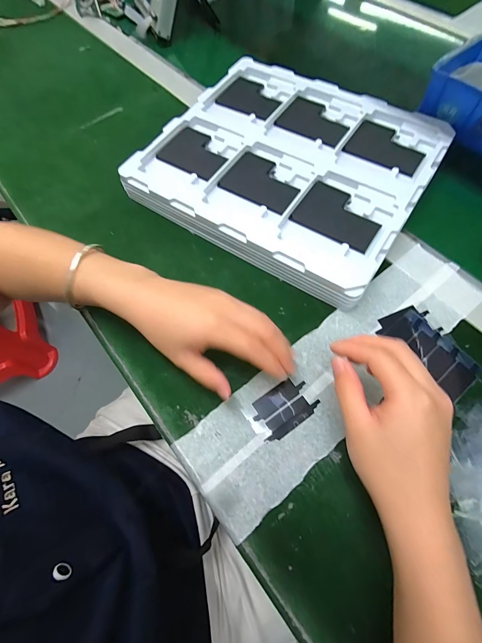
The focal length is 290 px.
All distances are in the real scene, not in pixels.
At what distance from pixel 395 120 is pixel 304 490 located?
1.450 feet

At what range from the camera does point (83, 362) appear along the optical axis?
1.086m

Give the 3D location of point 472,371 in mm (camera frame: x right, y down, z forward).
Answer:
(216, 47, 268)

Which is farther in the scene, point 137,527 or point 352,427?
point 137,527

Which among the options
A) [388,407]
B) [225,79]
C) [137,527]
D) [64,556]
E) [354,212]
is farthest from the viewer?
[225,79]

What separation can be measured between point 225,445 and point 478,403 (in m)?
0.229

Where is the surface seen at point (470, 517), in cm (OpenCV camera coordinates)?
(17.7, 15.2, 22.2)

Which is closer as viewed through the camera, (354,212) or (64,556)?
(64,556)

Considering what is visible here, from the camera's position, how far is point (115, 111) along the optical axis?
0.455 m

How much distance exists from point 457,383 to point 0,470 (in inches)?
14.94

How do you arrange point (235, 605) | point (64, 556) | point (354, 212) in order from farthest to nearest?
point (235, 605)
point (354, 212)
point (64, 556)

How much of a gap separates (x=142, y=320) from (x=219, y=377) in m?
0.077

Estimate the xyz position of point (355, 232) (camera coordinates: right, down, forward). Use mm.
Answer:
(123, -96, 309)

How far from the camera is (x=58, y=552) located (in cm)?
20.2

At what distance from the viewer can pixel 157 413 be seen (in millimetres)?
266

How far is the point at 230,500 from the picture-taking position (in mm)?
237

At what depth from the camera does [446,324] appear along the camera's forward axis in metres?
0.289

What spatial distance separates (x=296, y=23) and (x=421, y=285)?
32.28 inches

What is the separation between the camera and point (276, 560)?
220 millimetres

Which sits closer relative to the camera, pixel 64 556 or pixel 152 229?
pixel 64 556

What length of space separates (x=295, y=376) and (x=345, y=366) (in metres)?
0.070

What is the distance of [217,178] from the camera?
344mm

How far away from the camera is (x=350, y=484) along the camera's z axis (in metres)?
0.238
